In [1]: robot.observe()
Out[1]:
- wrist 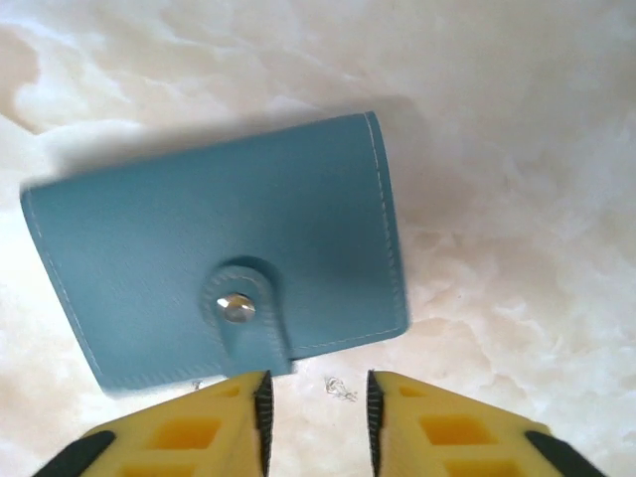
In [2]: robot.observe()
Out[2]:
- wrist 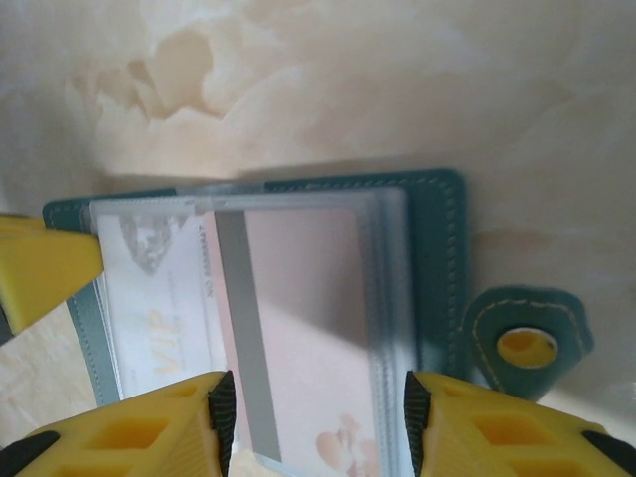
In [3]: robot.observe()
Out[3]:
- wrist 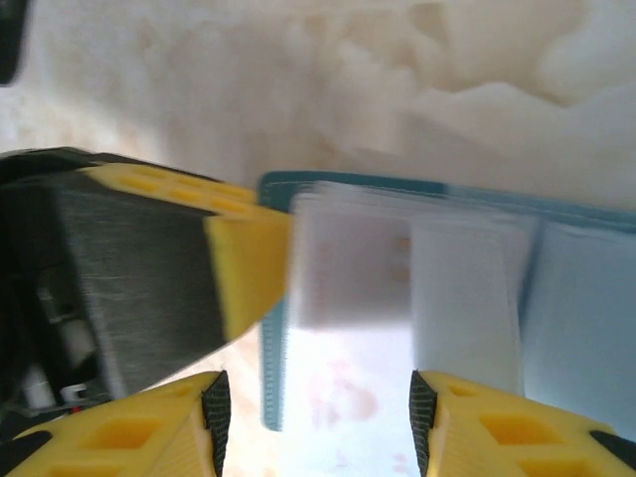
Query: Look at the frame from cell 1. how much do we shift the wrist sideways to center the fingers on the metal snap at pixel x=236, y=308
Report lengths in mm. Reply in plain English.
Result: I'd say 25 millimetres to the left.
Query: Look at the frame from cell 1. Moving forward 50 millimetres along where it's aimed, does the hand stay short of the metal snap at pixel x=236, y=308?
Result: no
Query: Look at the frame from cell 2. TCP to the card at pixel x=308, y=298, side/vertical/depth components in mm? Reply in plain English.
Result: I'd say 3 millimetres to the left, 12 millimetres up and 22 millimetres forward.
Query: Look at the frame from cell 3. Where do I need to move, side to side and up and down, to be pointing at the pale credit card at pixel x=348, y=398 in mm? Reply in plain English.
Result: That's 8 millimetres to the right and 17 millimetres down.
